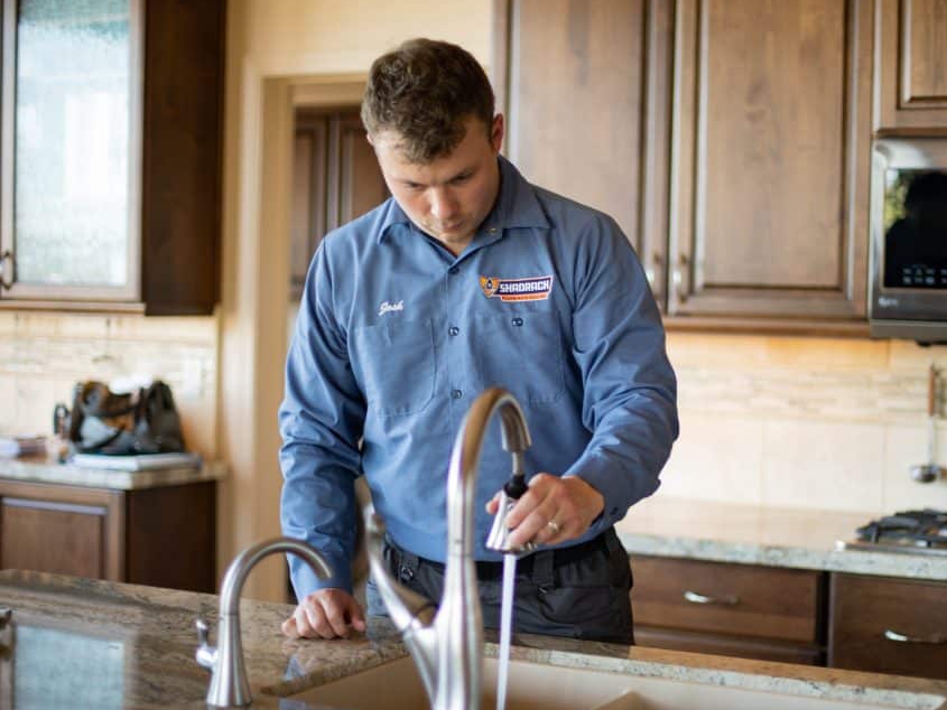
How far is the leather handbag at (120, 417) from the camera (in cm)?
407.0
